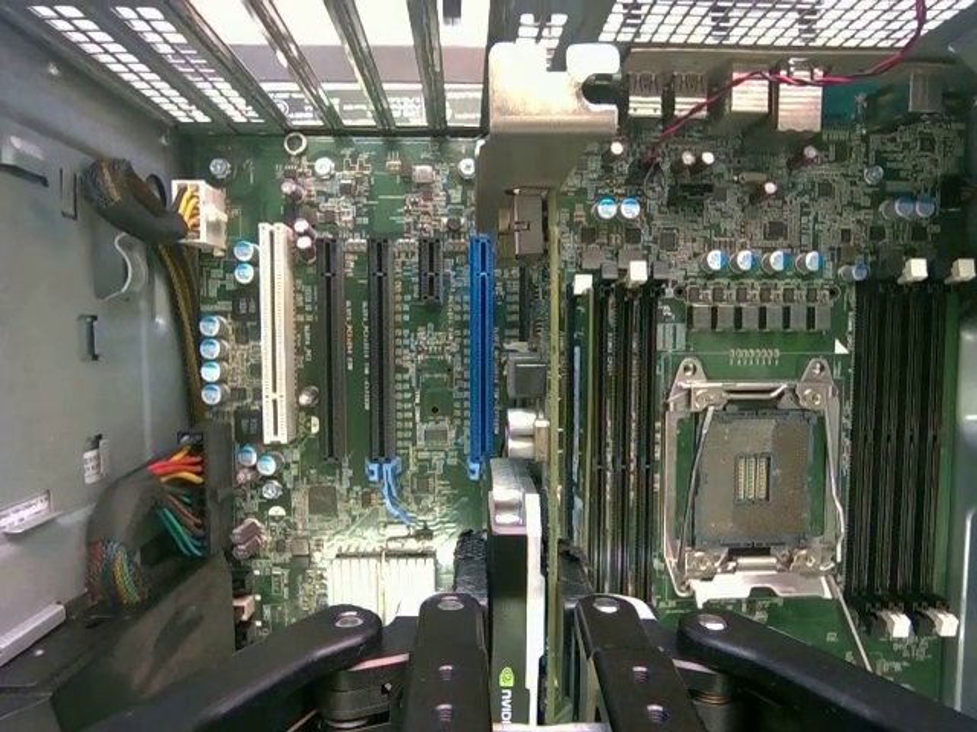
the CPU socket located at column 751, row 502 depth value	10.1 inches
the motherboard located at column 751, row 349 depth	10.0 inches
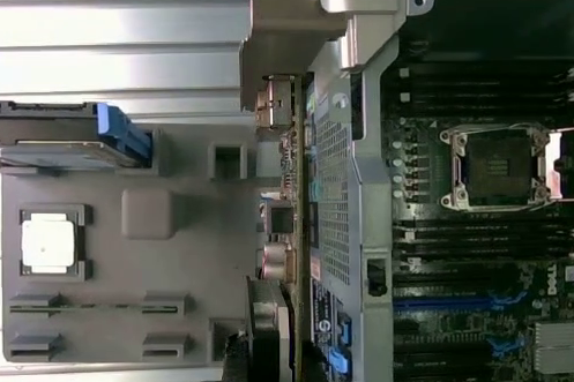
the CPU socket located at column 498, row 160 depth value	15.4 inches
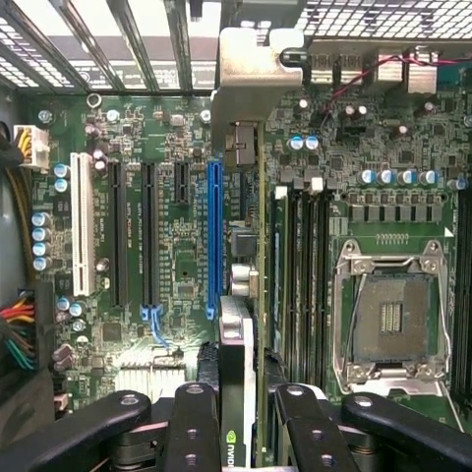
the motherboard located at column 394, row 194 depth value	9.8 inches
